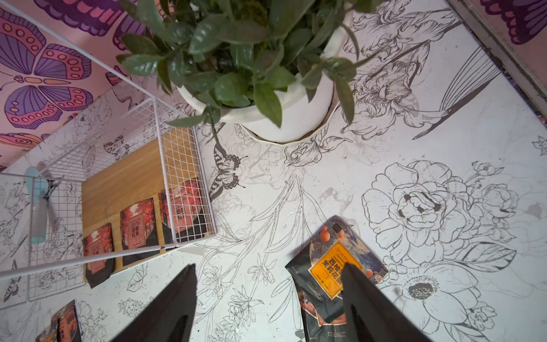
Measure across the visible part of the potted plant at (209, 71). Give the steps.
Physical size: about 13.7 cm
Opposite edges: (126, 71), (355, 71)
Size in pixels = 355 - 126 = 229 px
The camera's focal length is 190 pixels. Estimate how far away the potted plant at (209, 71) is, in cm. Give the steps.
Depth = focal length * physical size / size in pixels = 190 * 13.7 / 229 = 11.4 cm
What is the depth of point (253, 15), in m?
0.105
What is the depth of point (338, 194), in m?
0.248
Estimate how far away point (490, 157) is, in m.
0.202
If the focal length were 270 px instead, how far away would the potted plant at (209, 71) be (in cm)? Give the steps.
Depth = focal length * physical size / size in pixels = 270 * 13.7 / 229 = 16.2 cm
